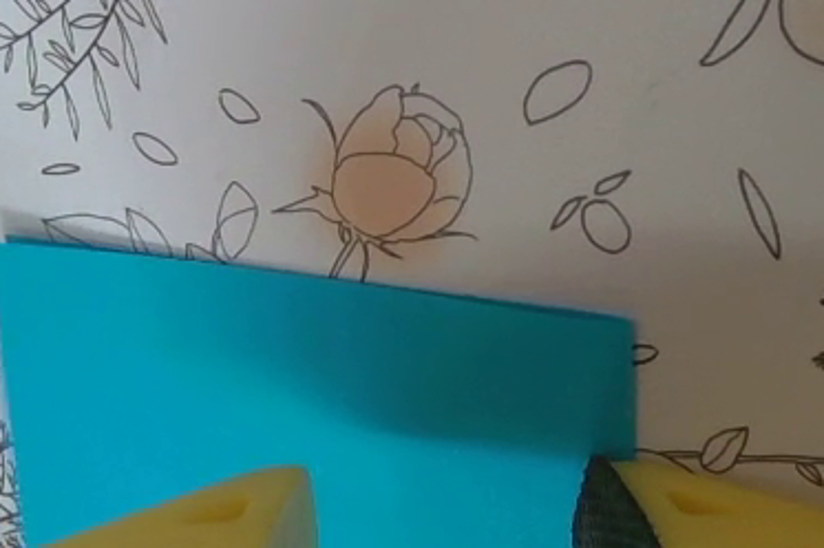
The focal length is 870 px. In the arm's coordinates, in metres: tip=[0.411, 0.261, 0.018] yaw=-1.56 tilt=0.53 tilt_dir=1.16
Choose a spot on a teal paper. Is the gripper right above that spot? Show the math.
Teal paper: pixel (447, 416)
Spot straight below the gripper: (484, 473)
Offset right in the picture ~ -0.005 m
Offset up in the picture ~ 0.006 m
Picture right, in the arm's axes = (cos(yaw), sin(yaw)) = (cos(-1.56), sin(-1.56)) = (0.011, -1.000)
Picture up, in the arm's axes = (-sin(yaw), cos(yaw)) = (1.000, 0.011)
Move = offset right * picture right + offset up * picture up = -0.005 * (0.011, -1.000) + 0.006 * (1.000, 0.011) = (0.006, 0.005) m
Goal = tip + move = (0.411, 0.261) + (0.006, 0.005) = (0.417, 0.266) m
Length of the move = sqrt(0.006**2 + 0.005**2) = 0.008 m
Lined up (within 0.02 m)? 0.008 < 0.02, so yes
